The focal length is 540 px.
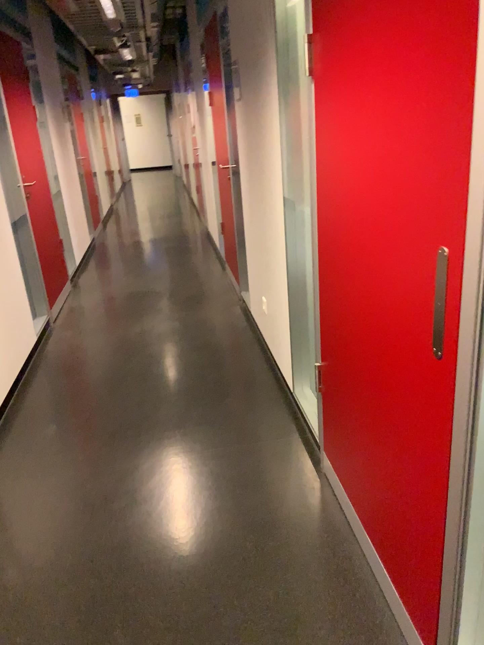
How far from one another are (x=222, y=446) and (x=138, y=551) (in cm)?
69

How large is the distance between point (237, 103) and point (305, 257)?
1139 millimetres

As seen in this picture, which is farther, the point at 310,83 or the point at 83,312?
the point at 83,312

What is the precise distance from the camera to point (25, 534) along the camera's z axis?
2.02m

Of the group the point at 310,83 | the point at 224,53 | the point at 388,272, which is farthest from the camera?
the point at 224,53

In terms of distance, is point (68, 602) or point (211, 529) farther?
point (211, 529)

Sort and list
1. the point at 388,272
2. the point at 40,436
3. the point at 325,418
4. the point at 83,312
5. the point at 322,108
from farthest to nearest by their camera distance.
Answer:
the point at 83,312, the point at 40,436, the point at 325,418, the point at 322,108, the point at 388,272

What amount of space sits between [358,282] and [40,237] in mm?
3332

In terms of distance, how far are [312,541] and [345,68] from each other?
4.96ft

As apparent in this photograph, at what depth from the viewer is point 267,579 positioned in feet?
5.67

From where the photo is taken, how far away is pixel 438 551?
3.99 ft

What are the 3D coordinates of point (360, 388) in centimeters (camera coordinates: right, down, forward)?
(36, 22, 163)

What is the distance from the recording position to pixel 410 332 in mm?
1218

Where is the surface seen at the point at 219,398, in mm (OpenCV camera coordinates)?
(-117, 449, 2904)

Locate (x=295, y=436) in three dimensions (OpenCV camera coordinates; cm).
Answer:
(25, 56, 251)

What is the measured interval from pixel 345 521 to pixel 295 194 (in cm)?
131

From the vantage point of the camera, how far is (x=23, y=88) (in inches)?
159

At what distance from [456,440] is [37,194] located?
3.95 meters

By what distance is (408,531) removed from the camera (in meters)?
1.38

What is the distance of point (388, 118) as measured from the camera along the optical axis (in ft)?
3.87

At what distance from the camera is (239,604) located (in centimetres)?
165

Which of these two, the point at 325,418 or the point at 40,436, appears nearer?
the point at 325,418

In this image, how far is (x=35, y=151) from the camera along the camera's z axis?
13.7 feet
